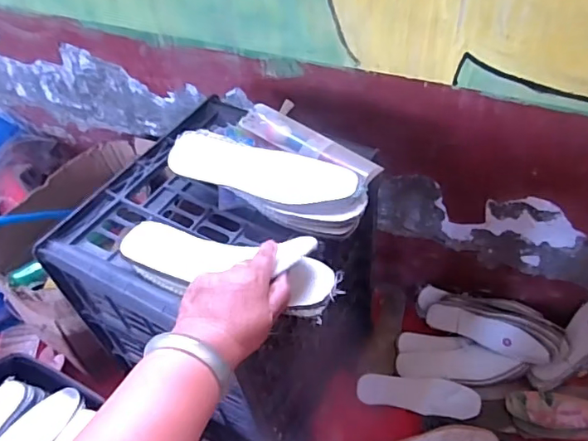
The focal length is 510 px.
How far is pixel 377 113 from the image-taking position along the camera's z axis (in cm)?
78.5

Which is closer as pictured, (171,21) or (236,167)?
(236,167)

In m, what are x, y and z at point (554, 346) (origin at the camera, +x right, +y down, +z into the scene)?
(0.456, 0.221, 0.856)

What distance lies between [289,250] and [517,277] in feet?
1.949

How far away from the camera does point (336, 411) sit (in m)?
0.888

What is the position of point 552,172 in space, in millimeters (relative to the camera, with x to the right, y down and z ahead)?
(378, -69, 722)

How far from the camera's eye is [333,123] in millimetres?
842

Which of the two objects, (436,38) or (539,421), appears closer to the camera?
(436,38)

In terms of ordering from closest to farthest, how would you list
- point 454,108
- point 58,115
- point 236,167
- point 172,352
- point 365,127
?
point 172,352, point 236,167, point 454,108, point 365,127, point 58,115

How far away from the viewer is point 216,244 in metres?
0.593

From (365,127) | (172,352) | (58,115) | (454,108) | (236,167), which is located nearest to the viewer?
(172,352)

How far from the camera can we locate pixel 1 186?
110.6cm

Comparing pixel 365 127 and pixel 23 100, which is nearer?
pixel 365 127

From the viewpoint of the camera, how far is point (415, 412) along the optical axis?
0.876 metres

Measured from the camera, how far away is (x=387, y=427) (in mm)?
871

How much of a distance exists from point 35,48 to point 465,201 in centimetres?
85.6

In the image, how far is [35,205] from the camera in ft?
3.260

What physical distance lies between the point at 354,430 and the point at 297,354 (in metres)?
0.251

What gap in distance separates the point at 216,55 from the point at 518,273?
65.3cm

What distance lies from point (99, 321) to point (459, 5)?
2.009 feet

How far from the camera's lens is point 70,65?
3.376 feet

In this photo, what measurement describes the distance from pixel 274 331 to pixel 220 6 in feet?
1.596

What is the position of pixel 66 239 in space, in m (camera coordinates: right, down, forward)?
(-0.259, 0.023, 0.613)
